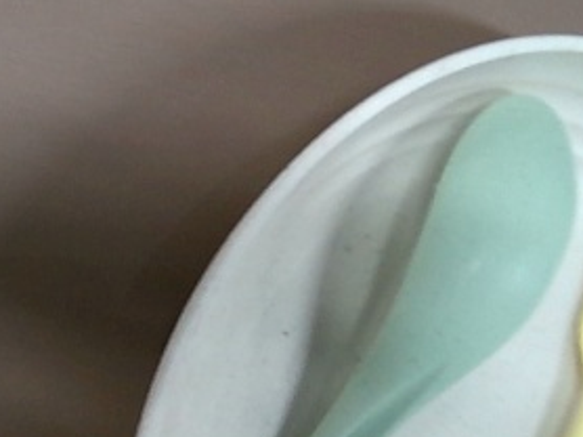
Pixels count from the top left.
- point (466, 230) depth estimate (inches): 7.3
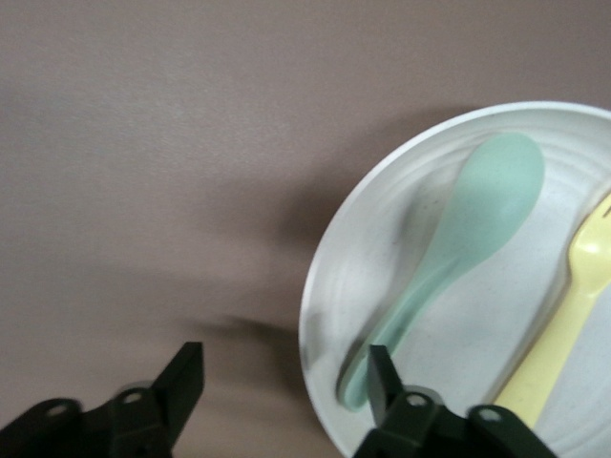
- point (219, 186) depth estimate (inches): 7.1
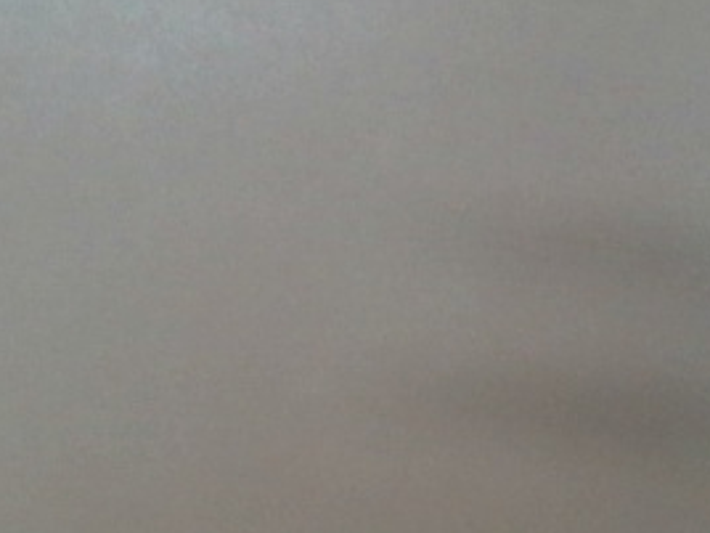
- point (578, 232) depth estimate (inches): 23.9
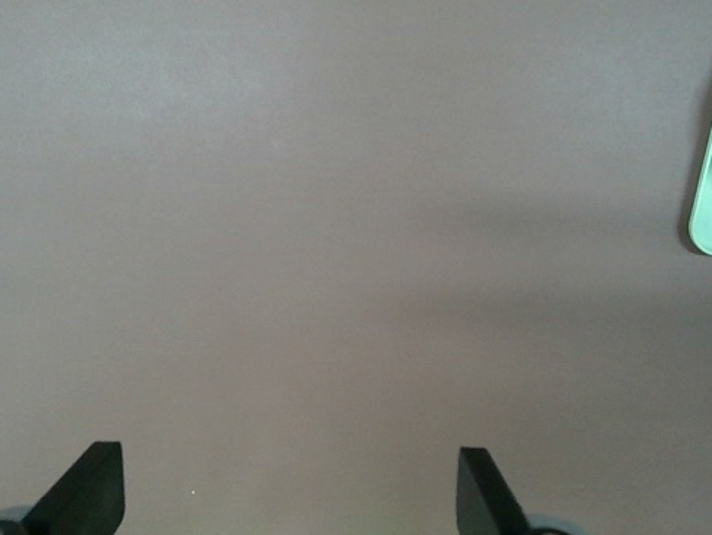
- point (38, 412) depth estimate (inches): 26.2
